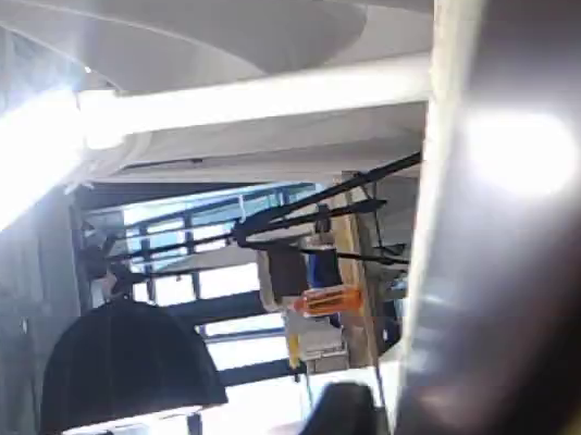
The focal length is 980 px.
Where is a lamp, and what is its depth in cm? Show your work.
Location: (130, 367)
Endpoints: (44, 379), (204, 345)
Apparent size = √((204 - 44)² + (379 - 345)²) = 164 px
Actual size ≈ 62.6 cm
Distance = focal length × actual size / apparent size = 980 × 62.6 / 164 = 374.1 cm
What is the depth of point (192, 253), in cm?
501.2
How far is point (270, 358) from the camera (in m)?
4.820
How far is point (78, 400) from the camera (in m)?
3.792
